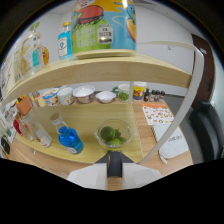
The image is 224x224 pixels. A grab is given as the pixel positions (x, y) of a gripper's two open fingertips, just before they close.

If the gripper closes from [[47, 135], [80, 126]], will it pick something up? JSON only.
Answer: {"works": true}

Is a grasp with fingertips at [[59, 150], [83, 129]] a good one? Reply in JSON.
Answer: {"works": false, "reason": "misses"}

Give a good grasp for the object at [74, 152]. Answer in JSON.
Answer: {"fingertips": [[48, 136], [77, 122]]}

